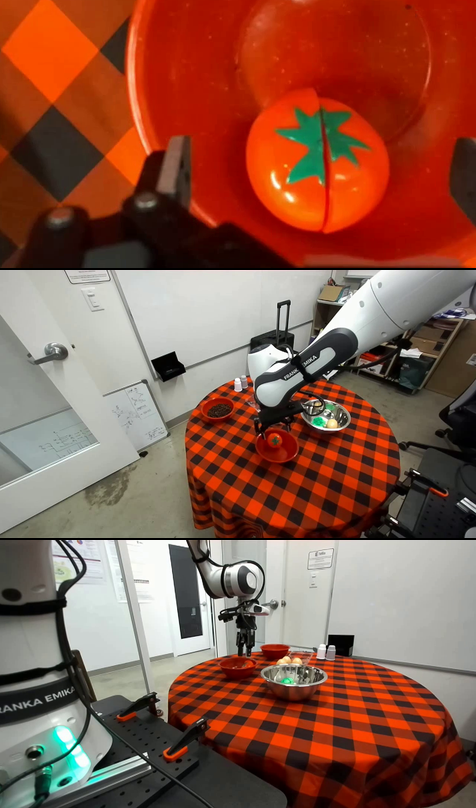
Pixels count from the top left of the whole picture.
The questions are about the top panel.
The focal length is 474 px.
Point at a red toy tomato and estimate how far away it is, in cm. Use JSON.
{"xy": [294, 189], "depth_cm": 18.7}
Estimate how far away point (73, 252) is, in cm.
9.6
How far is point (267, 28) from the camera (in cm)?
22.7
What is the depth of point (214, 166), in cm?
21.0
